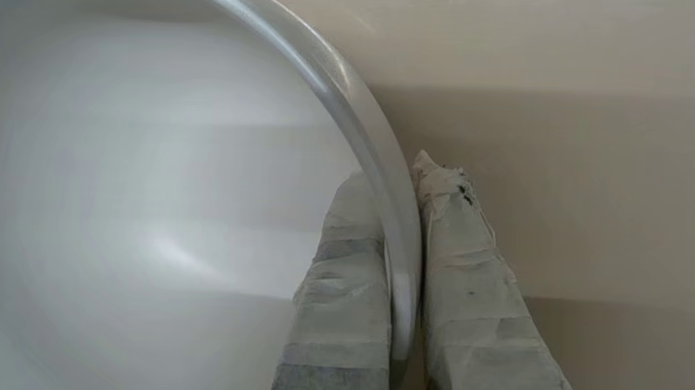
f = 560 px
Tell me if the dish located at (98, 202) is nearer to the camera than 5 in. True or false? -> false
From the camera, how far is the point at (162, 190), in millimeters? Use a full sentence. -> From where the picture was taken, the point at (162, 190) is about 233 mm away.
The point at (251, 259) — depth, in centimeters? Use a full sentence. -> The camera is separated from the point at (251, 259) by 24.7 cm.
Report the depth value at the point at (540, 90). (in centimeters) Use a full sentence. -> Measured from the camera, the point at (540, 90) is 22.2 cm away.
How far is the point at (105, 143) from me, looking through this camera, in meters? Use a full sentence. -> From the viewpoint of this photo, the point at (105, 143) is 0.221 m away.
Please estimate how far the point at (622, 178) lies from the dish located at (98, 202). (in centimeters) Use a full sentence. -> The dish located at (98, 202) lies at a distance from the point at (622, 178) of about 21.3 cm.
